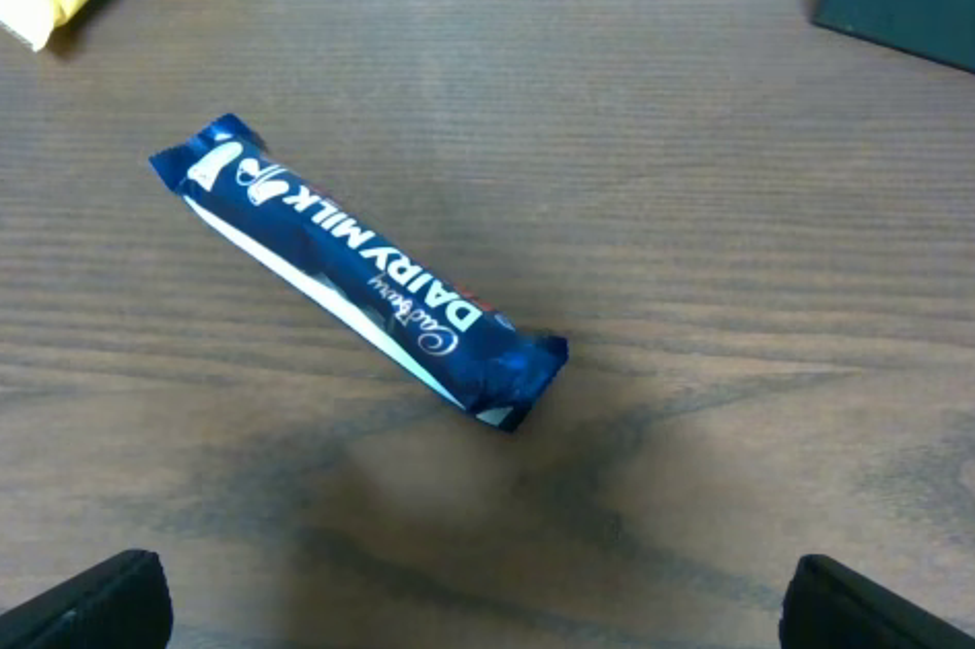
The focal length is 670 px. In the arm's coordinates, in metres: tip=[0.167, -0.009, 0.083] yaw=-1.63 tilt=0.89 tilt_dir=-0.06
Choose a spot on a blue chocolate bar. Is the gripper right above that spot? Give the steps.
Blue chocolate bar: at (491, 365)
Where the gripper would land: (465, 625)
Offset right in the image ≈ 0.007 m
Offset up in the image ≈ 0.068 m
Image right, in the arm's axes = (cos(yaw), sin(yaw)) = (cos(-1.63), sin(-1.63)) = (-0.059, -0.998)
Image up, in the arm's axes = (-sin(yaw), cos(yaw)) = (0.998, -0.059)
Move = offset right × image right + offset up × image up = 0.007 × (-0.059, -0.998) + 0.068 × (0.998, -0.059) = (0.067, -0.011) m
Goal = tip + move = (0.167, -0.009) + (0.067, -0.011) = (0.234, -0.020) m
Distance to move = √(0.067² + (-0.011)²) = 0.068 m
Lined up (within 0.02 m)? 0.068 ≥ 0.02, so no
